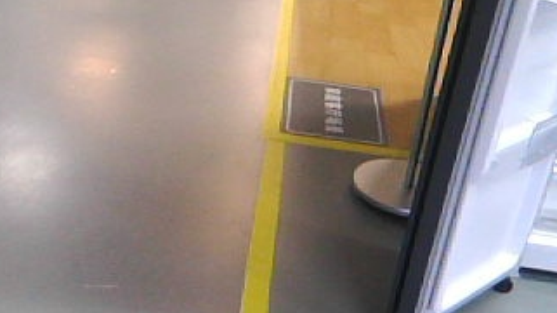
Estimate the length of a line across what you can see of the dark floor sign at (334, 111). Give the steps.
True size ≈ 27.6 cm
Edges: (287, 105), (380, 117)
Size in pixels = √((380 − 287)² + (117 − 105)²) = 94 px
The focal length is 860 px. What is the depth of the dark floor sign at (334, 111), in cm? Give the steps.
Depth = focal length × true size / size in pixels = 860 × 27.6 / 94 = 252.5 cm
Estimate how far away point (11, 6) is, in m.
3.142
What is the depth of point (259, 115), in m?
2.471
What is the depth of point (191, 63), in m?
2.789
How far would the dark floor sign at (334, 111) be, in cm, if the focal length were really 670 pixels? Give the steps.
Depth = focal length × true size / size in pixels = 670 × 27.6 / 94 = 196.7 cm
